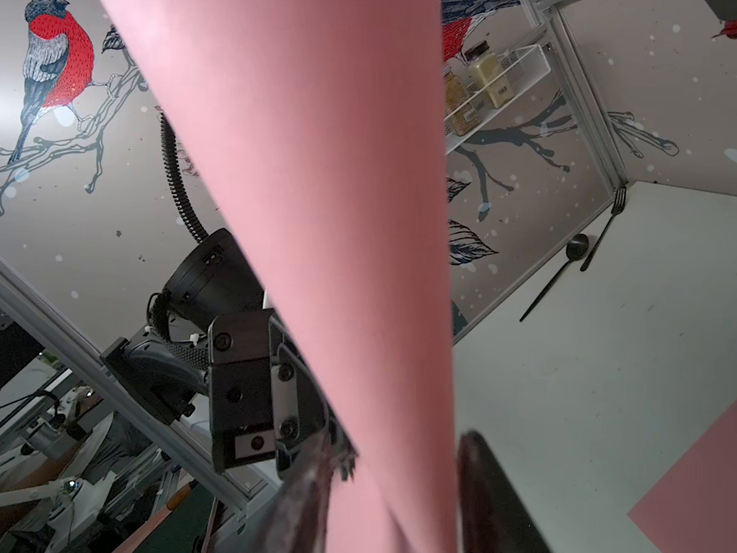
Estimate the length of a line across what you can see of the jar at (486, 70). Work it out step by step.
True size ≈ 10.7 cm
Edge pixels: (473, 46), (504, 103)
Size in pixels = √((504 − 473)² + (103 − 46)²) = 65 px
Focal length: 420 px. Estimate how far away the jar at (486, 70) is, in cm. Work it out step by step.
Distance = focal length × true size ÷ size in pixels = 420 × 10.7 ÷ 65 = 69.1 cm
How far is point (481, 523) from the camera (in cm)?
7.6
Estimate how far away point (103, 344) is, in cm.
72.7
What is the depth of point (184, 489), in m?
0.96
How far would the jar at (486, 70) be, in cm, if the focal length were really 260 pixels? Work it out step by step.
Distance = focal length × true size ÷ size in pixels = 260 × 10.7 ÷ 65 = 42.8 cm
